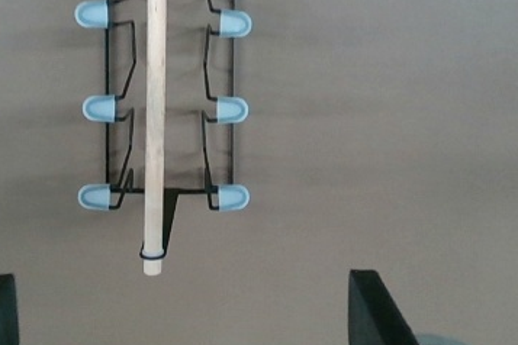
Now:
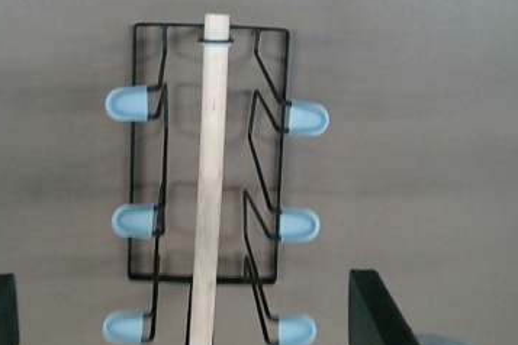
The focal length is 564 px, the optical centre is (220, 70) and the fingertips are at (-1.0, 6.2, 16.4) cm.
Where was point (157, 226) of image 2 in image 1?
[119, 114]
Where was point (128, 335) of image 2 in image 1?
[98, 202]
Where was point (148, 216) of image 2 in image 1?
[111, 104]
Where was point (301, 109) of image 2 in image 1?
[229, 16]
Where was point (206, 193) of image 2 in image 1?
[153, 77]
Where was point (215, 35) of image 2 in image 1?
out of view
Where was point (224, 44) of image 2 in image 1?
out of view
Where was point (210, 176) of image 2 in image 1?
[155, 63]
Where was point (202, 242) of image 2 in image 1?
[151, 116]
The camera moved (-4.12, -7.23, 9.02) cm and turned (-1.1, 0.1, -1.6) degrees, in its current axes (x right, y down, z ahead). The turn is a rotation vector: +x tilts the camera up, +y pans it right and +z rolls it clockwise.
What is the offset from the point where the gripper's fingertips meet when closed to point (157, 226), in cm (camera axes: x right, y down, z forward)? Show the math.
In image 1: (119, 114)
Lens distortion: small
Without the rotation = (119, 114) rotated by (1.1, -0.1, 1.6) degrees = (117, 100)
Parallax in y = 100 - 226 = -126 px
Pixels from centre = 100 - 70 = 30 px
Depth = (focal length · move down - pixels from centre · move ahead) / parallax = (564 · (-7.23) - 30 · 9.02) / (-126) = (-4077.72 - 270.6) / (-126) = -4348.32 / (-126) = 34.5 cm
Right of the camera = (x - centre x) · depth / focal length = (157 - 220) · 34.5 / 564 = -3.9 cm
Down from the camera = (y - centre y) · depth / focal length = (226 - 70) · 34.5 / 564 = 9.5 cm
Offset = (right, down, depth) - fingertips = (-3.9, 9.5, 34.5) - (-1.0, 6.2, 16.4) = (-2.9, 3.3, 18.1) cm
Between the fingers? no
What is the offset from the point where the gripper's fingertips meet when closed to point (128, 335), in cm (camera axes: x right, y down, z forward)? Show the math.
In image 1: (98, 202)
Lens distortion: small
Without the rotation = (98, 202) rotated by (1.1, -0.1, 1.6) degrees = (94, 187)
Parallax in y = 187 - 335 = -148 px
Pixels from centre = 187 - 70 = 117 px
Depth = (focal length · move down - pixels from centre · move ahead) / parallax = (564 · (-7.23) - 117 · 9.02) / (-148) = (-4077.72 - 1055.34) / (-148) = -5133.06 / (-148) = 34.7 cm
Right of the camera ≈ -5.7 cm
Down from the camera ≈ 16.5 cm
Offset = (right, down, depth) - fingertips = (-5.7, 16.5, 34.7) - (-1.0, 6.2, 16.4) = (-4.7, 10.3, 18.3) cm
Between the fingers? no
